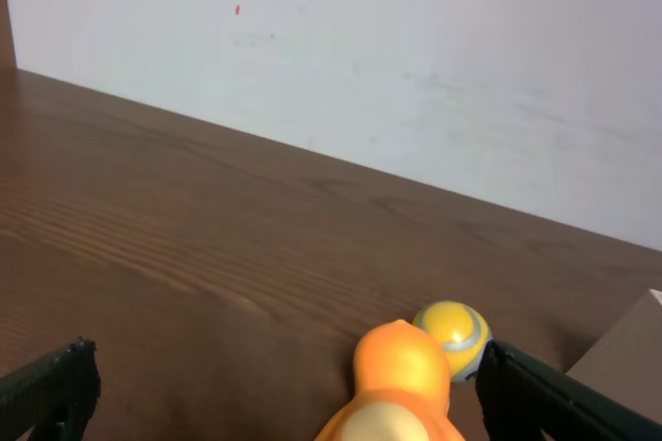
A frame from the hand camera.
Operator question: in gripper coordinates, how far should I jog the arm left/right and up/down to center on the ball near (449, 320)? 0.120 meters right, 0.116 meters down
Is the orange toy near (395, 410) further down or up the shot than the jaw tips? down
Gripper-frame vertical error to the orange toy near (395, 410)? 0.103 meters down
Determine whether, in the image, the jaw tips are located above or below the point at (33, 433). above
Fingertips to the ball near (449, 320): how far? roughly 0.226 meters
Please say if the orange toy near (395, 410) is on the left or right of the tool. right
